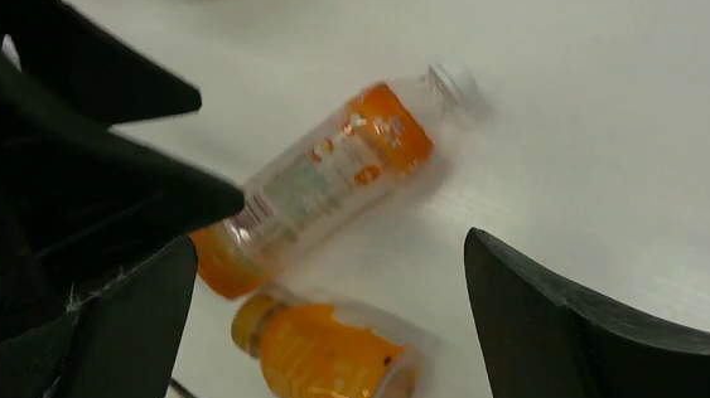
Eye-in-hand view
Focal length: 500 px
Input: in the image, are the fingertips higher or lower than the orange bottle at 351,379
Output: higher
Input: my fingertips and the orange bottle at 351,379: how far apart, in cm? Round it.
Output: about 15cm
